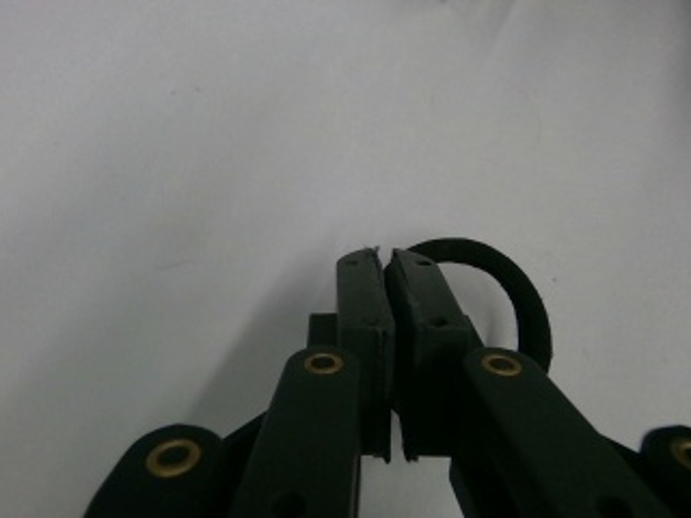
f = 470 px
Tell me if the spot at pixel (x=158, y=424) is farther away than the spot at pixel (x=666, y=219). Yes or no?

No.

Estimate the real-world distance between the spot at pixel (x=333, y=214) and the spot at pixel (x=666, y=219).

Approx. 0.115 m.

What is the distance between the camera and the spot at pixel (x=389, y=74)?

Approx. 0.162 m.

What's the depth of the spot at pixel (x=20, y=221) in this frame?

Approx. 0.121 m.

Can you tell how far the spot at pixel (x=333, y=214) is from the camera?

Approx. 0.138 m.

